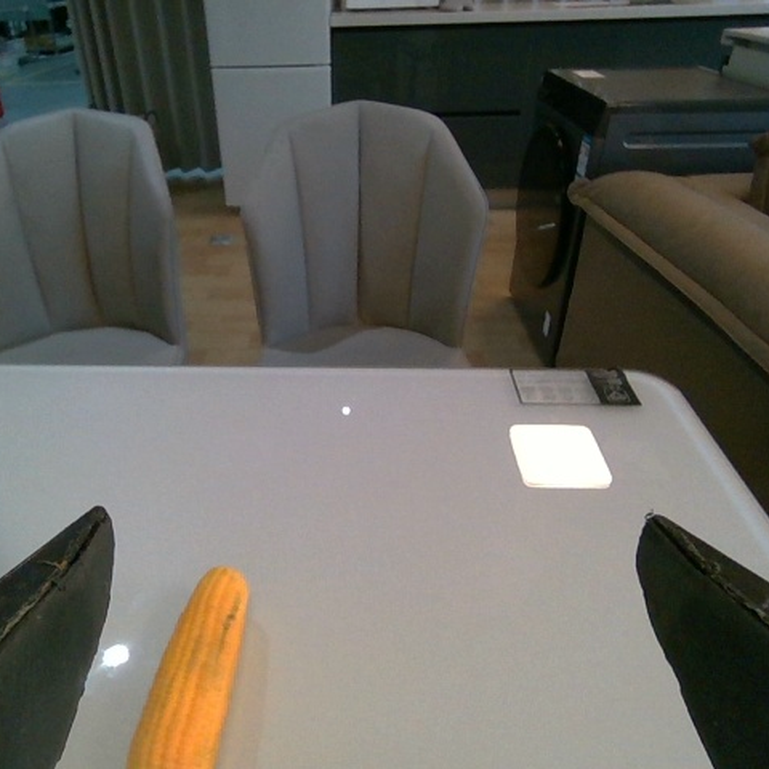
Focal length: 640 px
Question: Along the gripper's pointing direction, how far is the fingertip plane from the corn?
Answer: about 0.168m

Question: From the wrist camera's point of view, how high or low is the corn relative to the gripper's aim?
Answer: down 0.268m

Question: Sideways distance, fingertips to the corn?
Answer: left 0.084m

